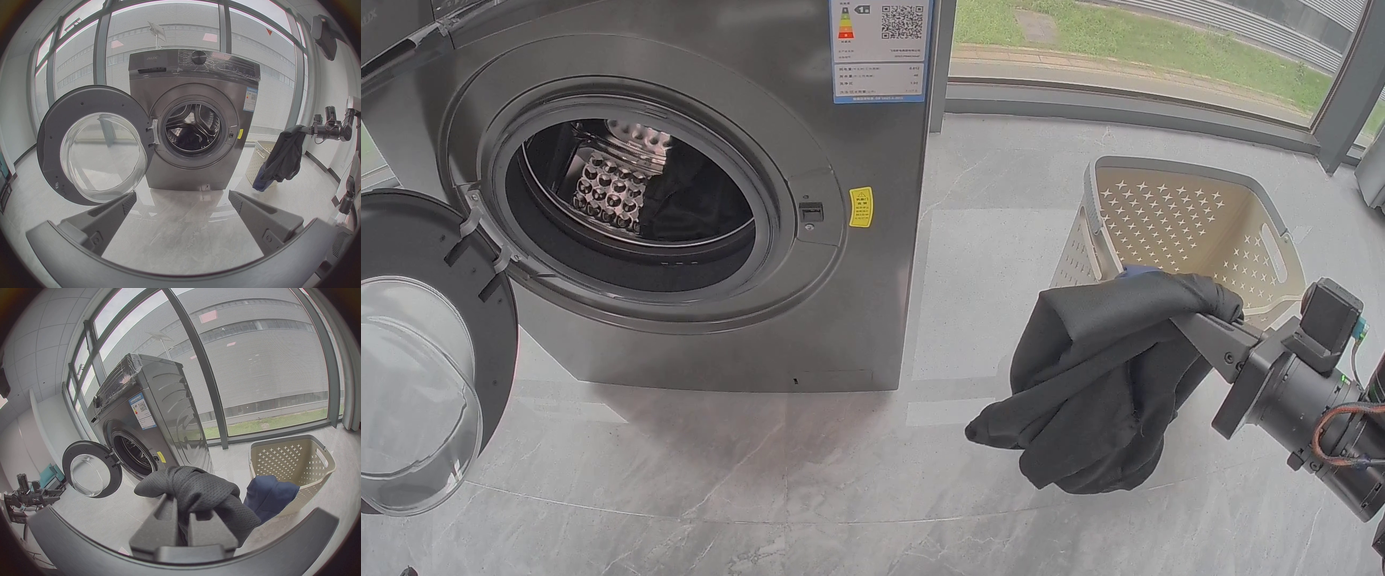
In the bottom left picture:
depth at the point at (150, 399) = 27cm
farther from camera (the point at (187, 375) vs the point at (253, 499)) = The point at (187, 375)
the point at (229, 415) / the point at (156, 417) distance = 89cm
